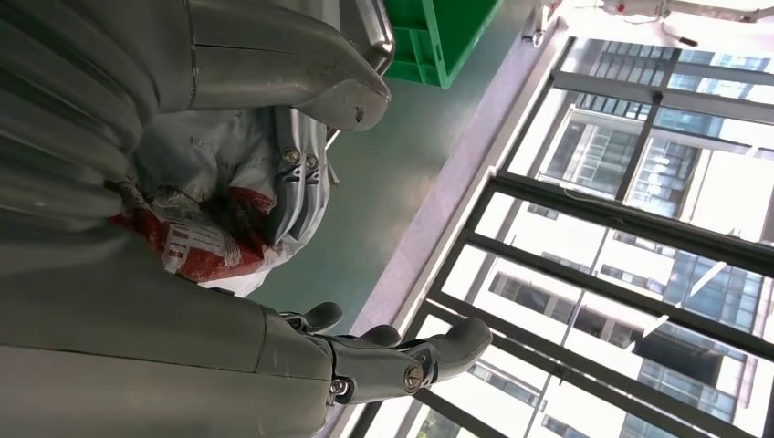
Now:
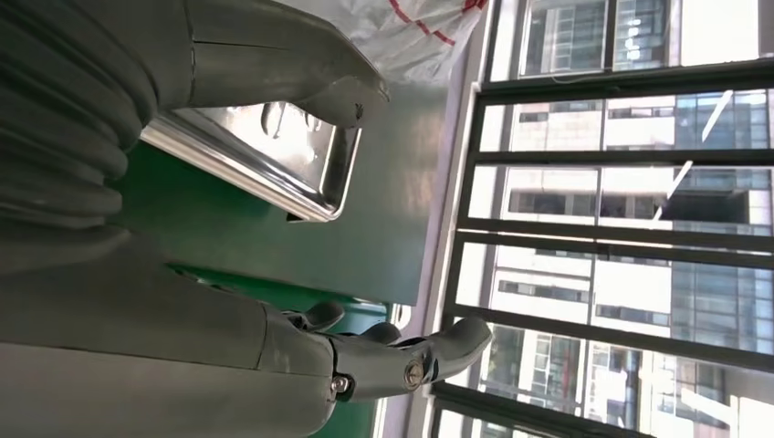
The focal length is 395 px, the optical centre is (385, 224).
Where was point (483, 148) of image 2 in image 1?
[479, 230]
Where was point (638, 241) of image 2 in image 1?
[596, 377]
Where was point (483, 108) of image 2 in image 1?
[492, 192]
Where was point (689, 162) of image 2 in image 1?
[670, 318]
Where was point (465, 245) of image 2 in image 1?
[429, 317]
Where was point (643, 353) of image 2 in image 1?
out of view
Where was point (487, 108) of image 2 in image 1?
[496, 193]
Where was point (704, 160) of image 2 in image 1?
[686, 322]
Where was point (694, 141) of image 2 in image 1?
[679, 298]
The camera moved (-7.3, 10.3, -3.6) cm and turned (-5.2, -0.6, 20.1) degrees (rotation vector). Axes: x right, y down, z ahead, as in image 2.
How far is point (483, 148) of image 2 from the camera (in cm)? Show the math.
In image 1: (479, 230)
Lens distortion: small
With the camera's turn undone = (479, 230) rotated by (5.2, 0.6, -20.1) degrees = (474, 161)
Disparity in y = 161 − 148 = 13 px
Pixels from centre = 161 − 224 = -63 px
Depth = (focal length × move down − pixels from centre × move ahead) ÷ disparity = (395 × 10.3 − (-63) × (-3.6)) ÷ 13 = (4068.5 − 226.8) ÷ 13 = 3841.7 ÷ 13 = 295.5 cm
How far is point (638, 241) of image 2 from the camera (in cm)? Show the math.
In image 1: (596, 377)
Lens distortion: small
With the camera's turn undone = (596, 377) rotated by (5.2, 0.6, -20.1) degrees = (630, 258)
Disparity in y = 258 − 241 = 17 px
Pixels from centre = 258 − 224 = 34 px
Depth = (focal length × move down − pixels from centre × move ahead) ÷ disparity = (395 × 10.3 − 34 × (-3.6)) ÷ 17 = (4068.5 − (-122.4)) ÷ 17 = 4190.9 ÷ 17 = 246.5 cm
